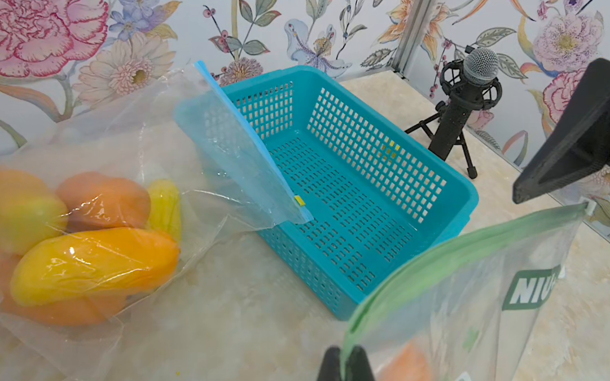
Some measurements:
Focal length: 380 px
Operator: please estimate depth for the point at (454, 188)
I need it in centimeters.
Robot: About 50.3 centimeters
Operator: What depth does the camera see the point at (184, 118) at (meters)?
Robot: About 0.467 meters
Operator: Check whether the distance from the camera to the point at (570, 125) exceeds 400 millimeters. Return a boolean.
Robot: False
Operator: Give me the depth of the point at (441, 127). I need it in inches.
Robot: About 24.9 inches
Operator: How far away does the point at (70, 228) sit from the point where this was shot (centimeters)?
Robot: About 33.5 centimeters
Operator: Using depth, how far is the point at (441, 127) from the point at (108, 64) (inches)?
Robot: About 20.4 inches
